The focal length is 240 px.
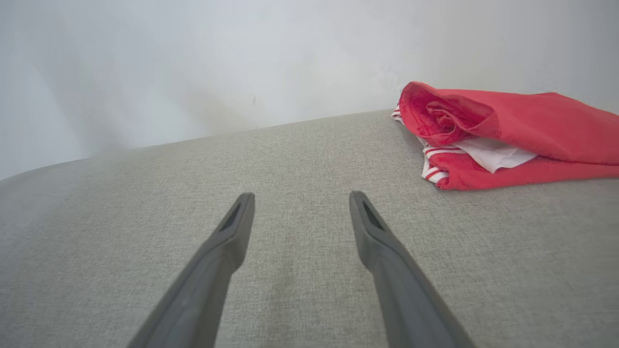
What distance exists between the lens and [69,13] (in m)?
0.411

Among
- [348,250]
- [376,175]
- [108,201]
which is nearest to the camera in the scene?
[348,250]

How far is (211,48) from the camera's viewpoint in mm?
446

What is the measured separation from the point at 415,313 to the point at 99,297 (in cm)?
21.0

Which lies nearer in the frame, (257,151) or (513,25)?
(257,151)

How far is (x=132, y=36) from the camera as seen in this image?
434 millimetres

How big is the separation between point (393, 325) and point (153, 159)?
365 millimetres

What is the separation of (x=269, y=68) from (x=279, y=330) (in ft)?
1.475

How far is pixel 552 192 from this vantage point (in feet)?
0.576

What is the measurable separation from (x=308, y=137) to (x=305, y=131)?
2.9 centimetres

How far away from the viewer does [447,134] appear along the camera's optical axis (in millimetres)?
208

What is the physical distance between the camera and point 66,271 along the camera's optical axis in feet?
0.605

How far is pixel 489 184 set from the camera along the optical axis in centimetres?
18.5

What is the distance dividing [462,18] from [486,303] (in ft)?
1.584

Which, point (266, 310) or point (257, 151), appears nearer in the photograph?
point (266, 310)

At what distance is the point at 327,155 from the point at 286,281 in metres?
0.145

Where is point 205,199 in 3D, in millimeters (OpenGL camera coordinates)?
(-99, -25, -228)

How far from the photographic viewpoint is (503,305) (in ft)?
0.405

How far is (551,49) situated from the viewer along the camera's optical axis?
0.428 m

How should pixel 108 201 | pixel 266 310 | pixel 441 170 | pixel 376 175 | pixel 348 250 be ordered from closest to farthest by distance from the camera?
1. pixel 266 310
2. pixel 348 250
3. pixel 441 170
4. pixel 376 175
5. pixel 108 201

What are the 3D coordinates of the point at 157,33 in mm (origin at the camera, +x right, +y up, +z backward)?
(-281, 261, -431)

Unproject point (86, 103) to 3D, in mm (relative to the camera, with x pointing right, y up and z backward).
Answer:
(-492, 156, -508)
